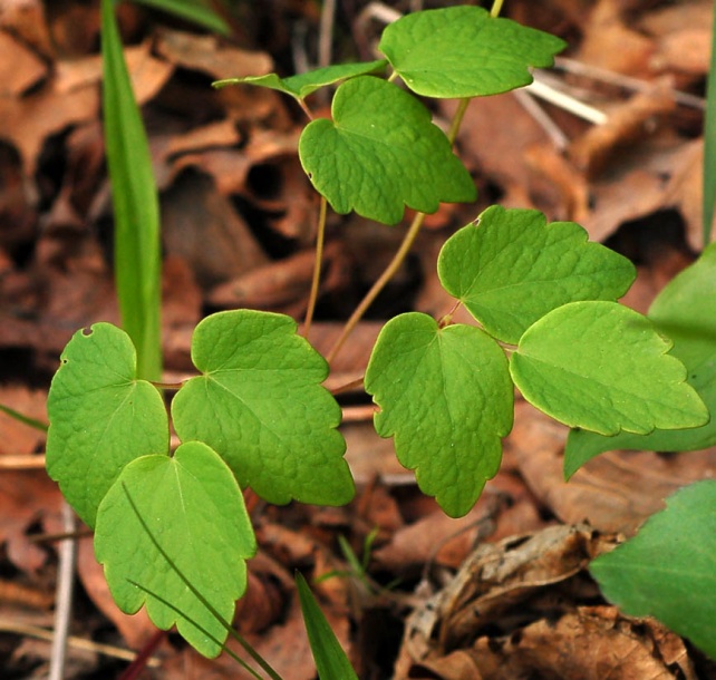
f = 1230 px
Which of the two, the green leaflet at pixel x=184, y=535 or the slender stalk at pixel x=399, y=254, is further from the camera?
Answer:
the slender stalk
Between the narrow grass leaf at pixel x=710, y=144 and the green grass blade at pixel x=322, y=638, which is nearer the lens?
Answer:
the green grass blade
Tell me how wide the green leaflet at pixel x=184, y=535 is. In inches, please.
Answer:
0.9 inches
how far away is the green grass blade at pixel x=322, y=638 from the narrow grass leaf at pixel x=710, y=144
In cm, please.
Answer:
9.0 centimetres
